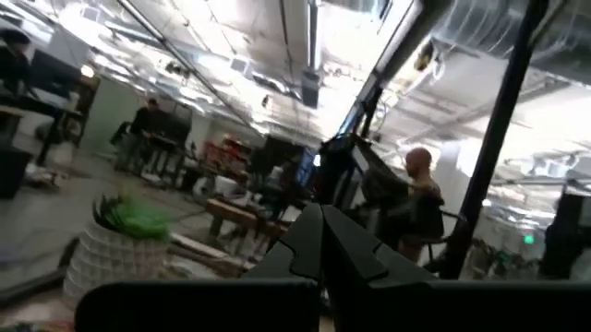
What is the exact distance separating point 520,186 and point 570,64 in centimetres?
292.3

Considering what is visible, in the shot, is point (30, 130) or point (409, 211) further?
point (30, 130)

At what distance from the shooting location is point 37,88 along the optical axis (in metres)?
3.54

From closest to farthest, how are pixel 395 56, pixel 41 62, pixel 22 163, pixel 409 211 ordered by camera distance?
1. pixel 409 211
2. pixel 395 56
3. pixel 22 163
4. pixel 41 62

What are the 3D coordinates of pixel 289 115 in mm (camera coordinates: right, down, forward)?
(-146, -979, 5566)

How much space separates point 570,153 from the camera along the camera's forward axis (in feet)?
13.64

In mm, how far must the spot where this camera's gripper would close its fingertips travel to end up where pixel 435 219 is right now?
404

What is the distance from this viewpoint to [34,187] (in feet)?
11.65

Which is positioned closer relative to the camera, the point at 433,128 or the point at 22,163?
the point at 22,163

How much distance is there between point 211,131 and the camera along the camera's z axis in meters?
5.58

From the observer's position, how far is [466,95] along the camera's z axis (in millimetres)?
3960

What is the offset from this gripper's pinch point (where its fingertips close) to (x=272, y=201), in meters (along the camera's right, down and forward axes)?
(-0.176, 0.206, 1.929)

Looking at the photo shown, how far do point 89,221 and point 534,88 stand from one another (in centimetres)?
427.6

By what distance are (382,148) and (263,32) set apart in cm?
275.3

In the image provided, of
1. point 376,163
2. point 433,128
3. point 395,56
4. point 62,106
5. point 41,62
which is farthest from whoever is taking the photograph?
point 433,128

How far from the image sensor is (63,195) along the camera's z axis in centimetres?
364.3

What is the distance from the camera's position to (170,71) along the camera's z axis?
548.0 centimetres

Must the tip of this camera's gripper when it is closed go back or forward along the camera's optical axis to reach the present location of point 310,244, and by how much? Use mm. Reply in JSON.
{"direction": "back", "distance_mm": 36}

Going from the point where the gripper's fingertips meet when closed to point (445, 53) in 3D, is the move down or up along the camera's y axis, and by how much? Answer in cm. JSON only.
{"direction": "up", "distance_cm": 131.0}

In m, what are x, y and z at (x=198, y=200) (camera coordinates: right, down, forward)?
(-1.854, 0.602, 5.582)

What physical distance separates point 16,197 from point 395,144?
5.18 metres

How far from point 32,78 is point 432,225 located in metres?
4.62

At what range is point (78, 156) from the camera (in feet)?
17.29

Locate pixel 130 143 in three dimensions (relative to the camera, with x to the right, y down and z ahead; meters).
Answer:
(-3.057, -0.459, 5.452)

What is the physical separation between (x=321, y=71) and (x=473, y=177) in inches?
156.21

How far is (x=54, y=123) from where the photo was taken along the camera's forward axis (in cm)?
393.4

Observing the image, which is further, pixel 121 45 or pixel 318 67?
pixel 121 45
